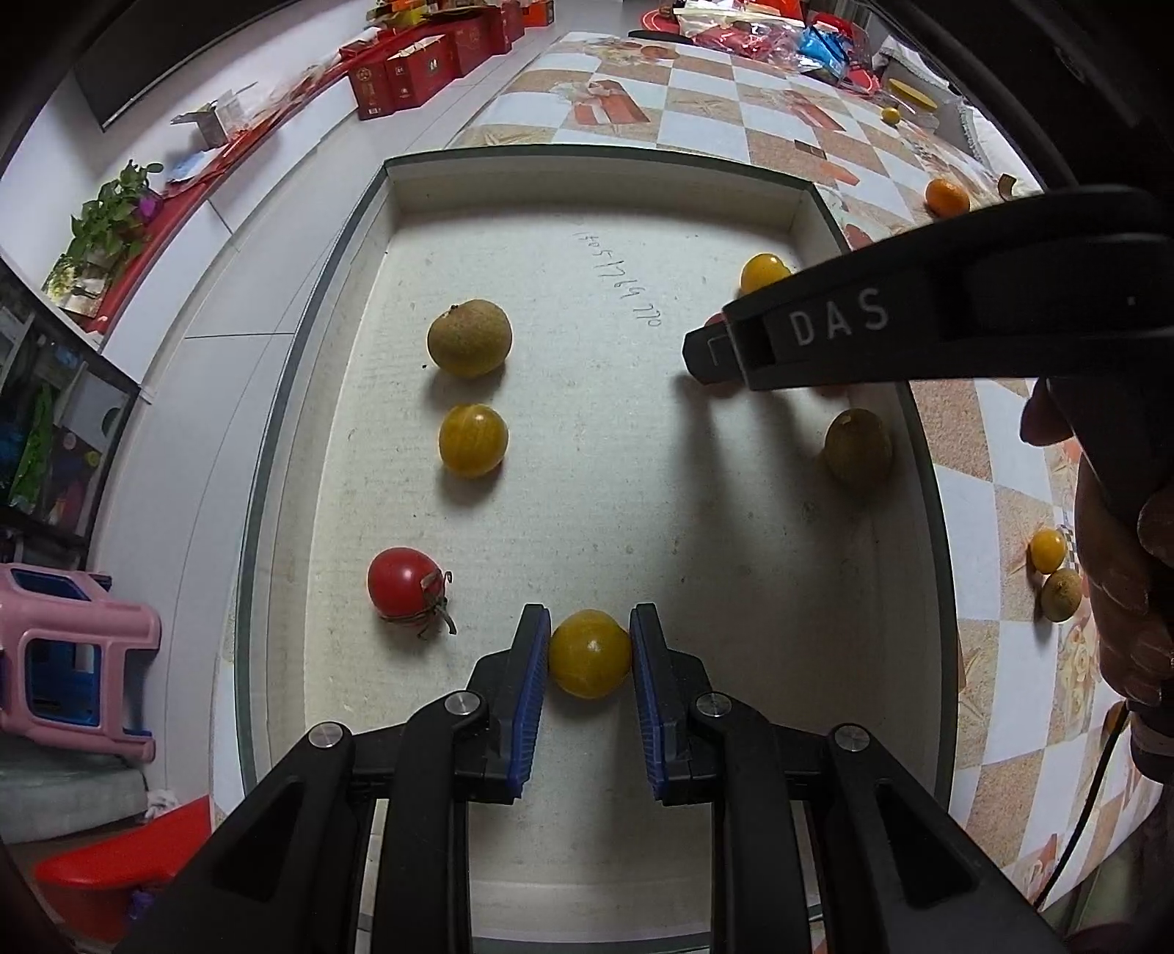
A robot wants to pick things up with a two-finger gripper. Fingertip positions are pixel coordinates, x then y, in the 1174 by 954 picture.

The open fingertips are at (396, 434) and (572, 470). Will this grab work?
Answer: Yes

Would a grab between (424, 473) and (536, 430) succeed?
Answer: Yes

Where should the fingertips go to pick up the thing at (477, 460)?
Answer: [[418, 482], [542, 423]]

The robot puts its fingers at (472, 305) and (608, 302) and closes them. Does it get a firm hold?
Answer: No

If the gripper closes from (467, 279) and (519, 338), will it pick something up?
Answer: No

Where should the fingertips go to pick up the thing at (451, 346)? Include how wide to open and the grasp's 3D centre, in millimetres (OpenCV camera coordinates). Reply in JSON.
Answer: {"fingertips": [[406, 388], [544, 325]], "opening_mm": 54, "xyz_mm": [-40, -51, 148]}

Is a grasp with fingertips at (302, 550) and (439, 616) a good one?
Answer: No

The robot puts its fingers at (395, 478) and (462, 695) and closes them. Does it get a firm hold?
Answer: Yes

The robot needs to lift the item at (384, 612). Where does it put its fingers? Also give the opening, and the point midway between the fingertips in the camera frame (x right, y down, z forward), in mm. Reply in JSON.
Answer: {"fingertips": [[394, 658], [436, 520]], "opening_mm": 44, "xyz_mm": [-53, 26, 126]}

